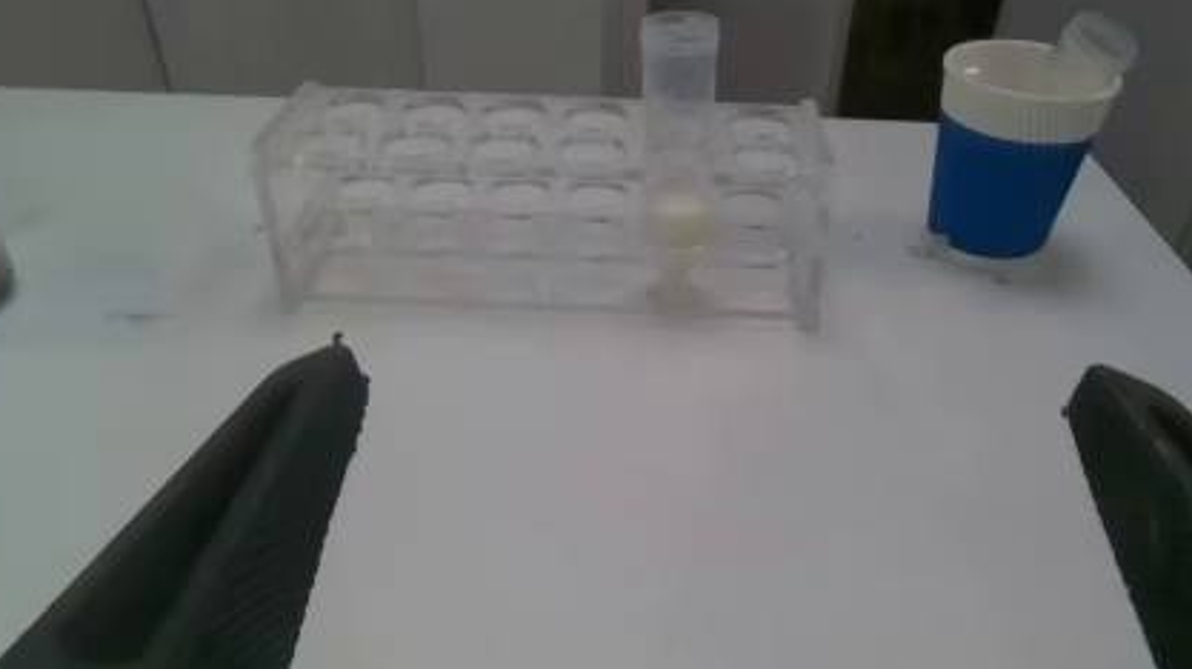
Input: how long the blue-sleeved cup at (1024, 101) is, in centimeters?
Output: 10.3 cm
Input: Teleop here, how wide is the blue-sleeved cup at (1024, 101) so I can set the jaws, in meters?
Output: 0.063 m
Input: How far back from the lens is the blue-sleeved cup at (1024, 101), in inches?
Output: 15.5 in
